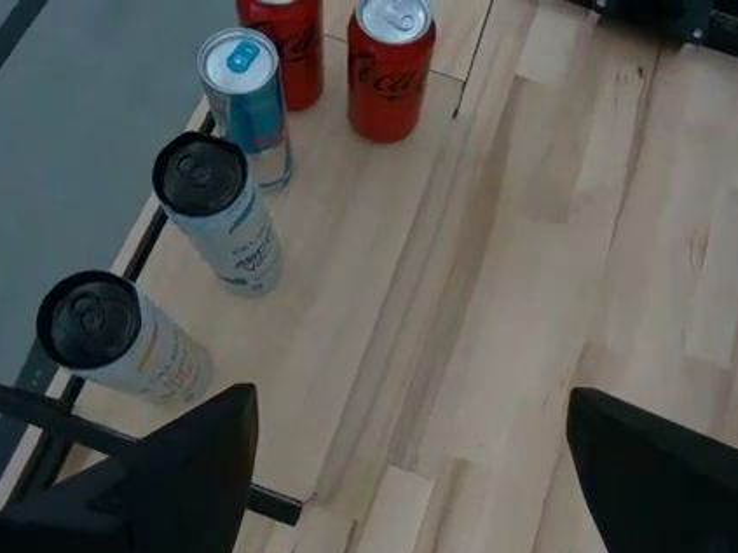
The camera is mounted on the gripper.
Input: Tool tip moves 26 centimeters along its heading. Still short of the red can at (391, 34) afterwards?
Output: Yes
